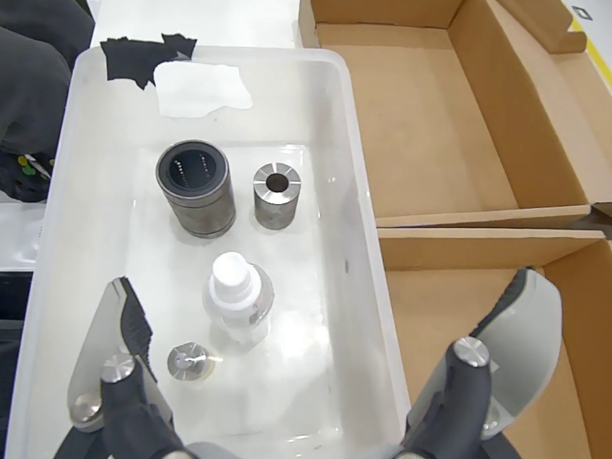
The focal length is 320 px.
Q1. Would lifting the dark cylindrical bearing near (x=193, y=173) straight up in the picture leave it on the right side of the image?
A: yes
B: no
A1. B

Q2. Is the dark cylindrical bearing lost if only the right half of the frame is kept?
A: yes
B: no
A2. A

